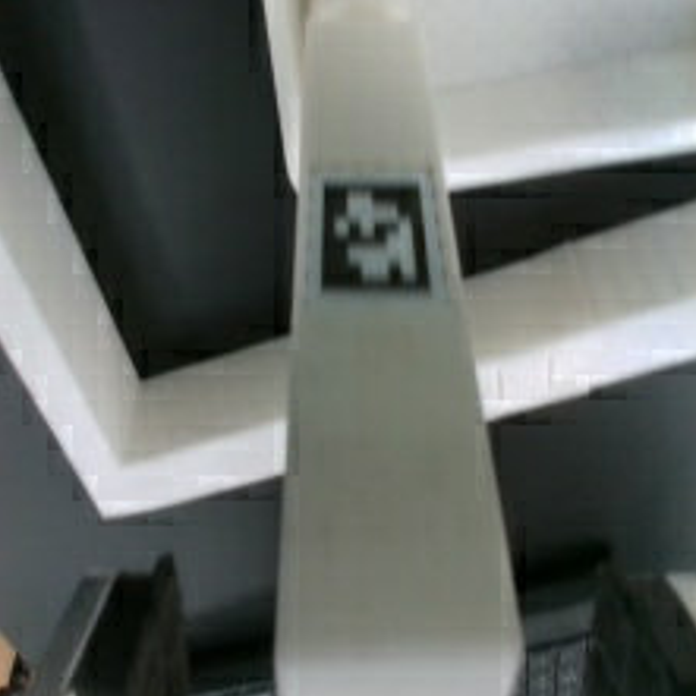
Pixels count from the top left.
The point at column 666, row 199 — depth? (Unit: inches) 8.0
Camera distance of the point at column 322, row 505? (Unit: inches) 2.8
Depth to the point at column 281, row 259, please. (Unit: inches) 8.5
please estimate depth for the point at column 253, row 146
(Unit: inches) 7.6
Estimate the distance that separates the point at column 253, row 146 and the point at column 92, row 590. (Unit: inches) 5.2
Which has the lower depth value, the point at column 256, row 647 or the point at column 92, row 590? point at column 92, row 590
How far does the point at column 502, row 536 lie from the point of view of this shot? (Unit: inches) 2.7
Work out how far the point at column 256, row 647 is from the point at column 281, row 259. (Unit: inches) 8.0
